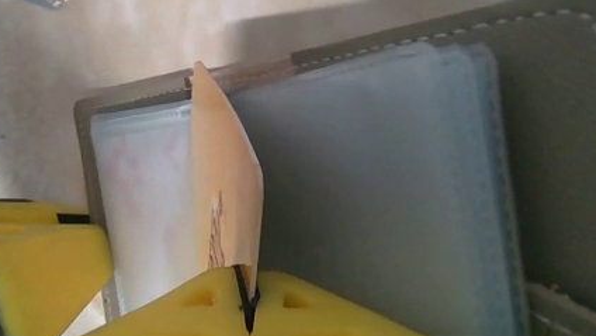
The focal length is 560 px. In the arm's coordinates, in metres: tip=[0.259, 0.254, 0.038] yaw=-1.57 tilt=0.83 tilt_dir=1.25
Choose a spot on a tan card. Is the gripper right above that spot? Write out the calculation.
Tan card: pixel (228, 186)
Going straight down, the gripper lands at: (298, 276)
Offset right in the image: about -0.013 m
Offset up in the image: about 0.015 m
Image right, in the arm's axes = (cos(yaw), sin(yaw)) = (cos(-1.57), sin(-1.57)) = (0.001, -1.000)
Image up, in the arm's axes = (-sin(yaw), cos(yaw)) = (1.000, 0.001)
Move = offset right * image right + offset up * image up = -0.013 * (0.001, -1.000) + 0.015 * (1.000, 0.001) = (0.015, 0.013) m
Goal = tip + move = (0.259, 0.254) + (0.015, 0.013) = (0.274, 0.267) m
Length of the move = sqrt(0.015^2 + 0.013^2) = 0.01985 m
Lined up (within 0.02 m)? 0.01985 < 0.02, so yes
